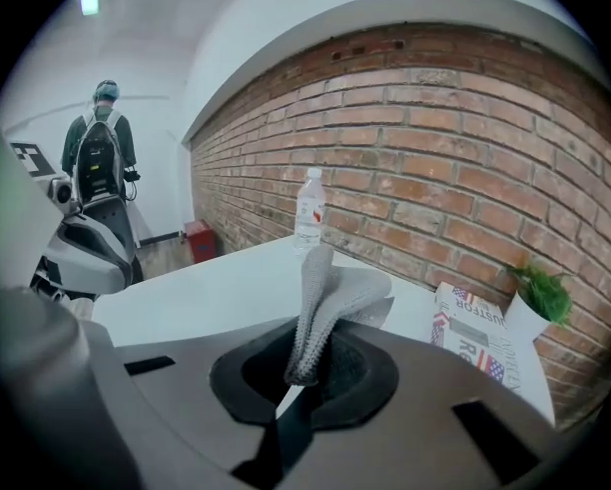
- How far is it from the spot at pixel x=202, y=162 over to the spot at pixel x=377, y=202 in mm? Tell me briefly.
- Estimated: 1773 millimetres.
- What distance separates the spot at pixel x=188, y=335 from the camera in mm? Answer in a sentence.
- The spot at pixel x=188, y=335 sits about 169 millimetres away.
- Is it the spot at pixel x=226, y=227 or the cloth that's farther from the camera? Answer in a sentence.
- The more distant is the spot at pixel x=226, y=227.
